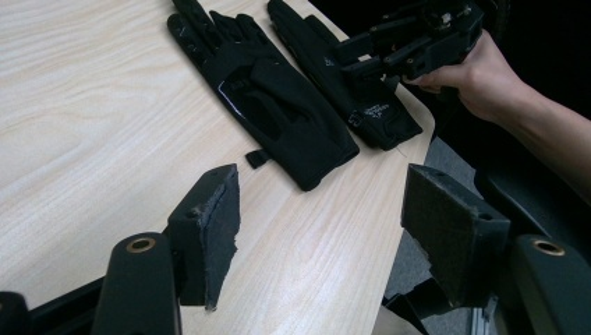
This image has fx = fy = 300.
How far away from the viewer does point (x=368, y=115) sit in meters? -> 0.312
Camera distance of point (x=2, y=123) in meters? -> 0.170
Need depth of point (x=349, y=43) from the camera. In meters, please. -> 0.337
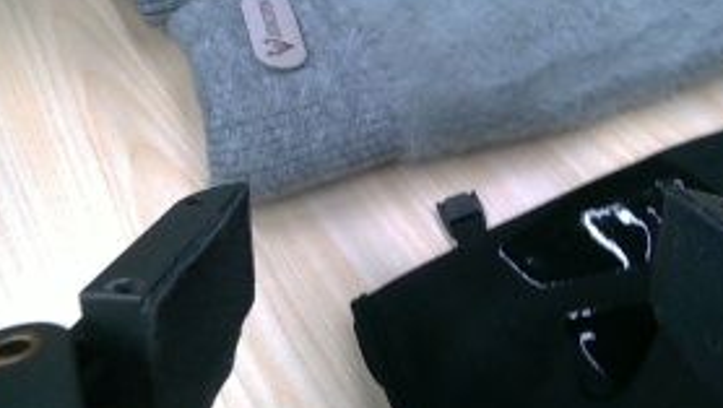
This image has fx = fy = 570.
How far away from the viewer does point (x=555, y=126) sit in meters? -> 0.188
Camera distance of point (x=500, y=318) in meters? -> 0.158
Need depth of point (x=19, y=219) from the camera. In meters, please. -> 0.201
